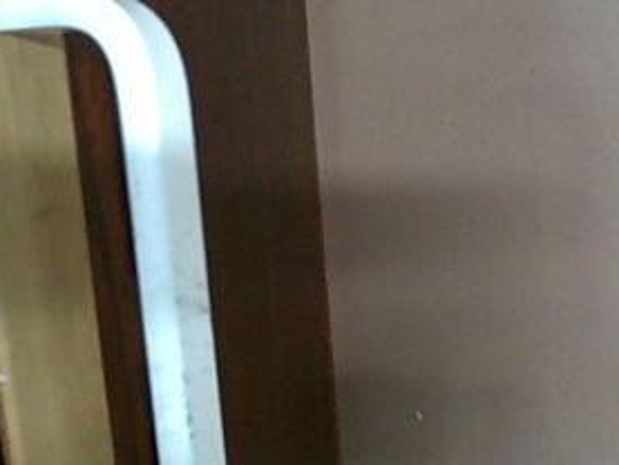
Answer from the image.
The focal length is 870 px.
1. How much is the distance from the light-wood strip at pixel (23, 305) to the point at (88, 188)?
The light-wood strip at pixel (23, 305) and the point at (88, 188) are 3cm apart.
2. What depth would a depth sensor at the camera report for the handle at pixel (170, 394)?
Looking through the camera, the handle at pixel (170, 394) is about 16cm away.
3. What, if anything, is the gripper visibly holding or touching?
Nothing visible
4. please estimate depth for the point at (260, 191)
The distance between the camera and the point at (260, 191) comes out to 26cm.
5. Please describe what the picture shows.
The picture shows a close view of a pale, curved bar in front of dark brown and light wood-like surfaces, with a plain greyish-brown surface on the right.
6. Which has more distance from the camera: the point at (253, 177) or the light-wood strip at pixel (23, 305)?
Between the point at (253, 177) and the light-wood strip at pixel (23, 305), the one that lies farther from the camera is the point at (253, 177).
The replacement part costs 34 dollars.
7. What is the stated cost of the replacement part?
The replacement part costs 34 dollars.
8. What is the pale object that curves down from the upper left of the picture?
A rounded white or silver bar
